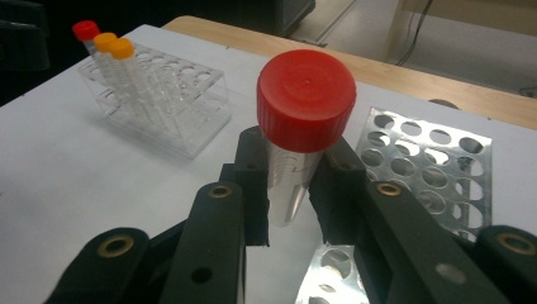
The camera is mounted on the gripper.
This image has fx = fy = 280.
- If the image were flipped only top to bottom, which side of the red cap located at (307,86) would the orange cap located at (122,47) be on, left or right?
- left
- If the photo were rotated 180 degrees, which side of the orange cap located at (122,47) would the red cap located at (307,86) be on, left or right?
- left
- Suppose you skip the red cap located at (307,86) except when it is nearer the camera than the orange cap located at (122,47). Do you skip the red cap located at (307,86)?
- no
